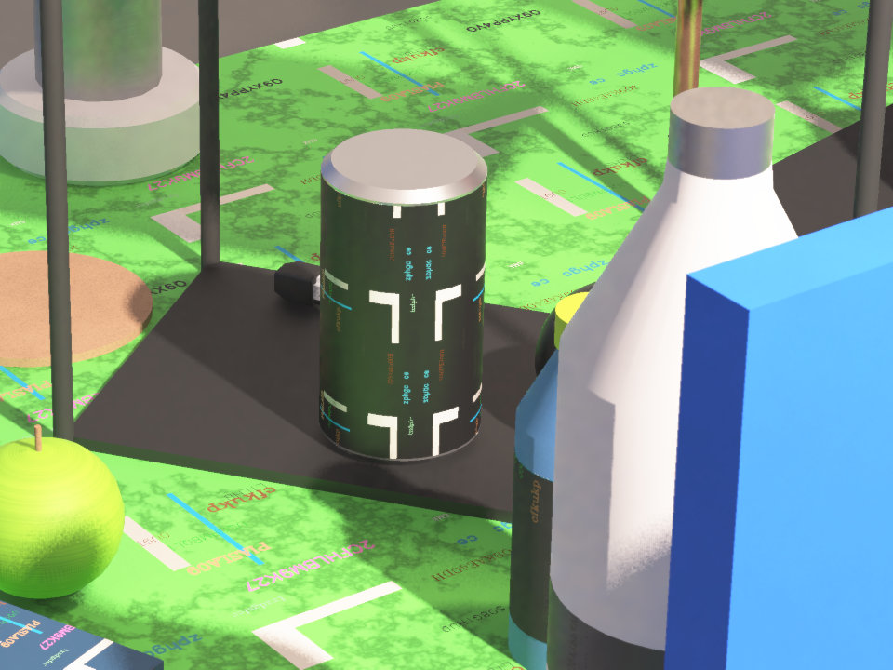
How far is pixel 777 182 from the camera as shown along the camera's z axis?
5.686 feet

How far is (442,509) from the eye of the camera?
147.3cm

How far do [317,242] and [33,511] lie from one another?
34.6 centimetres

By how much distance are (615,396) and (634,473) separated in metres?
0.02

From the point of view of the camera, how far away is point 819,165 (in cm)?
175.2

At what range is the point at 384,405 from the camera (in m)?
1.48

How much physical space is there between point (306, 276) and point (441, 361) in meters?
0.16

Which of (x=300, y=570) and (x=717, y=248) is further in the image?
(x=300, y=570)

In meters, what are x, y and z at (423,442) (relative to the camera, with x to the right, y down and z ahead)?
(-0.009, 0.043, 1.488)

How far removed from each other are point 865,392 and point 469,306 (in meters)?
0.70

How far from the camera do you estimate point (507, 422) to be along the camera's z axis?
60.22 inches

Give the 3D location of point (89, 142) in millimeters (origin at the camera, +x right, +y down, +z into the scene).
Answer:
(-166, -89, 1724)

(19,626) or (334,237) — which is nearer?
(19,626)

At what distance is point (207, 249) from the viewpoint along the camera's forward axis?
1652 millimetres

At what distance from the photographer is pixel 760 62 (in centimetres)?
188.6

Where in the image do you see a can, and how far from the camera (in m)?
[402, 295], 1.456 m

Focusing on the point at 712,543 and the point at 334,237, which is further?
the point at 334,237

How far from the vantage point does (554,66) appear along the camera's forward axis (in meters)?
1.88
